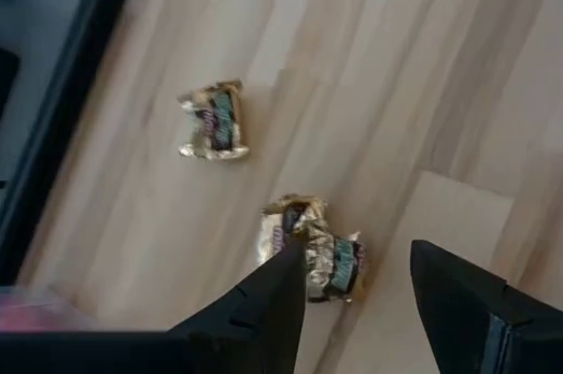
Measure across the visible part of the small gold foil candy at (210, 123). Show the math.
Physical size ~ 4.1 cm
Opposite edges: (206, 87), (215, 159)
Apparent size = sqrt((215 - 206)**2 + (159 - 87)**2) = 73 px
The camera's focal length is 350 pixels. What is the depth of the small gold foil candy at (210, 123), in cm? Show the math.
Distance = focal length * physical size / apparent size = 350 * 4.1 / 73 = 19.7 cm
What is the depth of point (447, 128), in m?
0.165
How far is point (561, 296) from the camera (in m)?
0.140
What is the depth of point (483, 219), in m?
0.154
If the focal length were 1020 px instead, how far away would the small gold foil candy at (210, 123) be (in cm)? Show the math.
Distance = focal length * physical size / apparent size = 1020 * 4.1 / 73 = 57.3 cm
